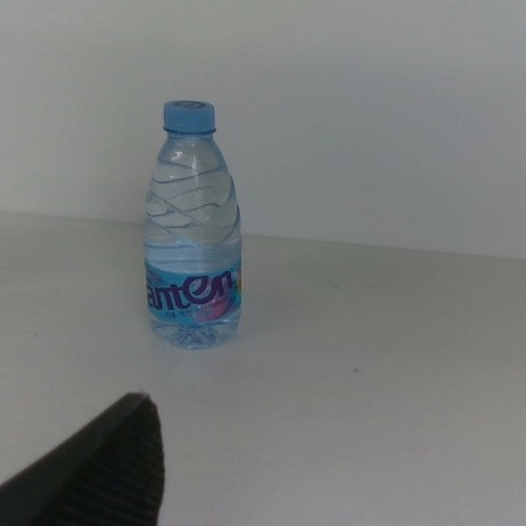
gripper-frame offset to the blue cap:
left: 9.8 centimeters, up: 0.7 centimeters, forward: 33.3 centimeters
end effector approach offset of the bottle at 192,218:
32.4 centimeters
the bottle at 192,218 lateral side vs the fingertips:
left
